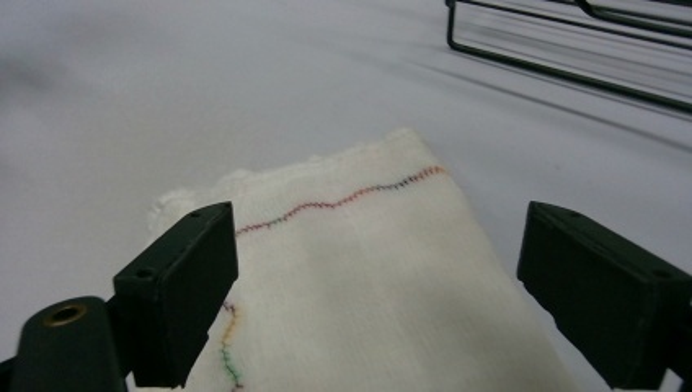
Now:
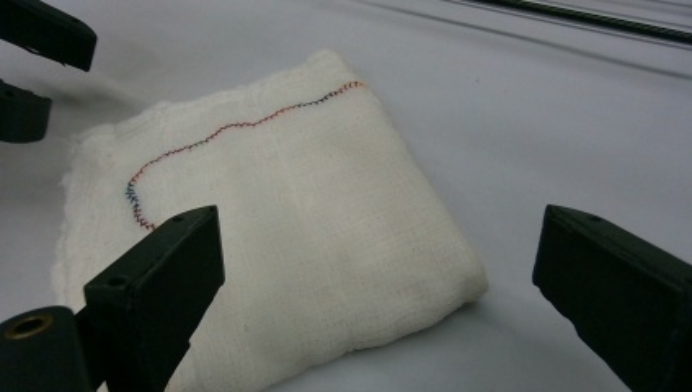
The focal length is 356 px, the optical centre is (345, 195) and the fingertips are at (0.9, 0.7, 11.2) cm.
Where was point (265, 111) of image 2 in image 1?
[343, 191]
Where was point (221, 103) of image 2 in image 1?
[298, 177]
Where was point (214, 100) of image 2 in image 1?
[291, 173]
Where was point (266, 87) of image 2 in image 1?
[343, 163]
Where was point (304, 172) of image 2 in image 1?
[385, 265]
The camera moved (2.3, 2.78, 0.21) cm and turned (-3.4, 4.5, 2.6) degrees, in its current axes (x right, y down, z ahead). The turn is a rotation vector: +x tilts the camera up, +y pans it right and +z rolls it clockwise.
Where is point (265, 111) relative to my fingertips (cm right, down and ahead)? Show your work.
Same point in image 1: (343, 191)
Lens distortion: small
Corrected for the turn = (343, 191) rotated by (3.4, -4.5, -2.6) degrees = (314, 171)
Parallax in y = 171 - 111 = 60 px
Pixels from centre = 171 - 195 = -24 px
Depth = (focal length * move down - pixels from centre * move ahead) / parallax = (356 * 2.78 - (-24) * 0.21) / 60 = (989.68 - (-5.04)) / 60 = 994.72 / 60 = 16.6 cm
Right of the camera = (x - centre x) * depth / focal length = (265 - 345) * 16.6 / 356 = -3.7 cm
Down from the camera = (y - centre y) * depth / focal length = (111 - 195) * 16.6 / 356 = -3.9 cm
From the fingertips = (right, down, depth) - fingertips = (-3.7, -3.9, 16.6) - (0.9, 0.7, 11.2) = (-4.6, -4.6, 5.4) cm
Is that point where the fingertips would close? no
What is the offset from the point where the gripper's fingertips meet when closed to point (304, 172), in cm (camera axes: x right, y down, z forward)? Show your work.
Same point in image 1: (385, 265)
Lens distortion: small
Corrected for the turn = (385, 265) rotated by (3.4, -4.5, -2.6) degrees = (359, 242)
Parallax in y = 242 - 172 = 70 px
Pixels from centre = 242 - 195 = 47 px
Depth = (focal length * move down - pixels from centre * move ahead) / parallax = (356 * 2.78 - 47 * 0.21) / 70 = (989.68 - 9.87) / 70 = 979.81 / 70 = 14.0 cm
Right of the camera = (x - centre x) * depth / focal length = (304 - 345) * 14.0 / 356 = -1.6 cm
Down from the camera = (y - centre y) * depth / focal length = (172 - 195) * 14.0 / 356 = -0.9 cm
From the fingertips = (right, down, depth) - fingertips = (-1.6, -0.9, 14.0) - (0.9, 0.7, 11.2) = (-2.5, -1.6, 2.8) cm
Is that point where the fingertips would close? no
